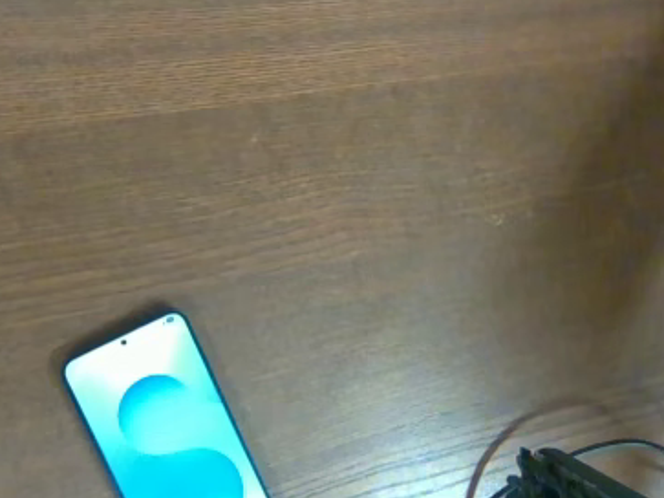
From the look of it, the spot at (346, 194) is 39 cm from the camera.
Of the spot at (542, 54) and the spot at (121, 11), the lower depth value goes to the spot at (121, 11).
Going straight from the spot at (121, 11) to the spot at (205, 458) covers 26 cm.
The depth at the spot at (289, 268) is 37 cm.
The range from the camera to the spot at (205, 458) is 33 cm.
The actual distance between the spot at (33, 260) and the spot at (346, 194) is close to 19 cm.
The distance separating the spot at (257, 491) and the spot at (289, 268) is roughly 14 cm.
